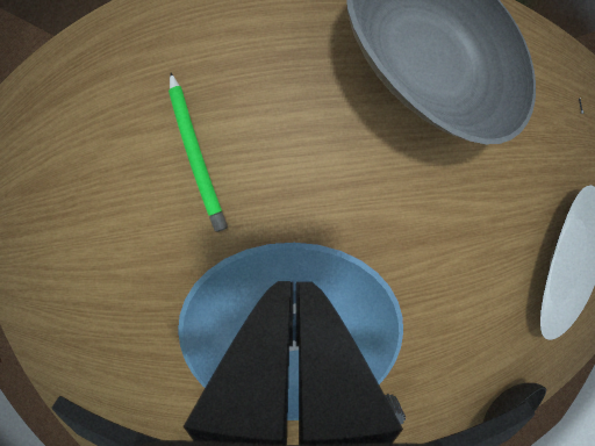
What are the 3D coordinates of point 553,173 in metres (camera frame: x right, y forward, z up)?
(0.245, 0.148, 0.047)

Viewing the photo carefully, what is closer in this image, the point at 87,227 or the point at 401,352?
the point at 87,227

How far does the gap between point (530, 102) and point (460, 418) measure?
1.097 ft

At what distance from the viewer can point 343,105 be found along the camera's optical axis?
0.135 meters

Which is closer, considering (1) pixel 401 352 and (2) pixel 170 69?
(2) pixel 170 69

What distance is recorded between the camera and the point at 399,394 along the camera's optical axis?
0.176 m

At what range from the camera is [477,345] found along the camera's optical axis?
172 mm

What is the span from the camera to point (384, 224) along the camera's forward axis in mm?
148

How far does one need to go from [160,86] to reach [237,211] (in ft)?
0.319

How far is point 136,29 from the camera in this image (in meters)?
0.117

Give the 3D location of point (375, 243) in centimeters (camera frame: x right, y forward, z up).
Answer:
(4.8, 15.0, -1.3)

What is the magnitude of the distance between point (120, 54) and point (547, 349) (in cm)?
55.9

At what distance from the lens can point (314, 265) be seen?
5.42 inches

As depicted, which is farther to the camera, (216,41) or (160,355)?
(160,355)

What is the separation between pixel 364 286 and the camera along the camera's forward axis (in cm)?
13.8

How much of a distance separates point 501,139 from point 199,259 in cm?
19.1

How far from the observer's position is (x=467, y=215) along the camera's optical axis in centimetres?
15.0
